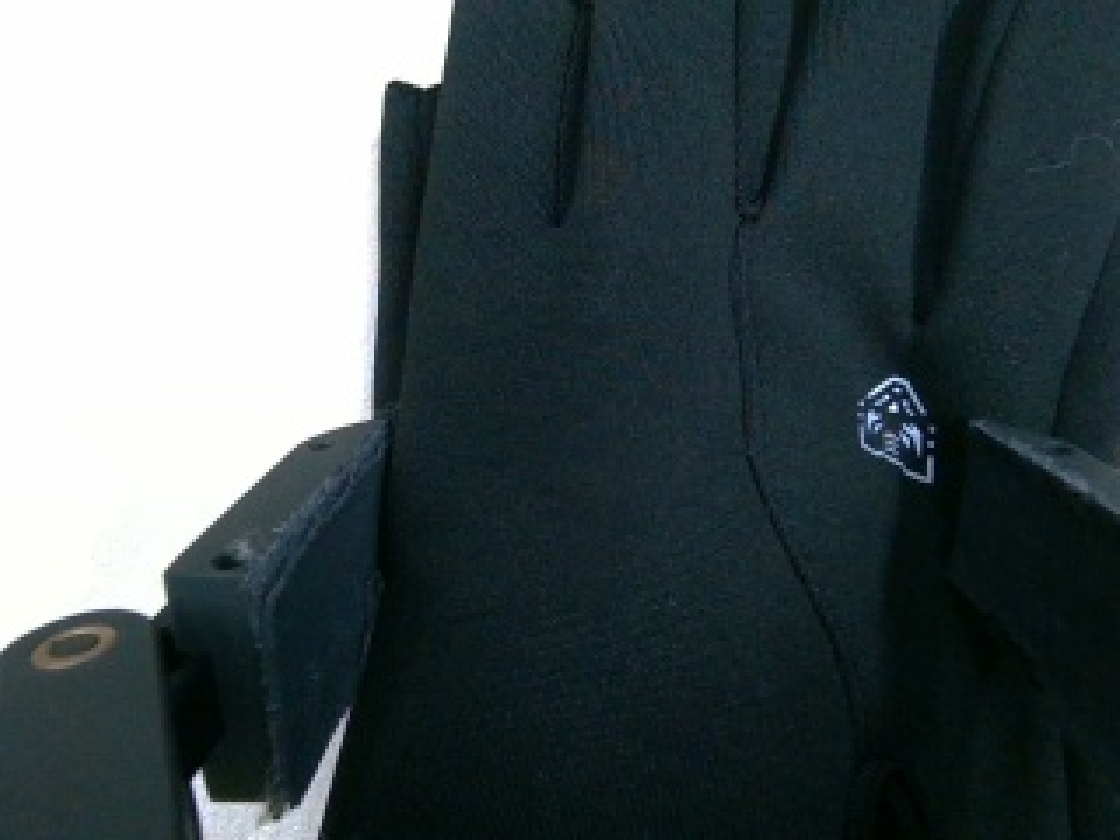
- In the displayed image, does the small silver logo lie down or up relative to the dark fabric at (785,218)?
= down
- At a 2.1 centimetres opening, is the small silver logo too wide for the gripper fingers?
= no
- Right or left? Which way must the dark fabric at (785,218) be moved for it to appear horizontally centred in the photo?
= left
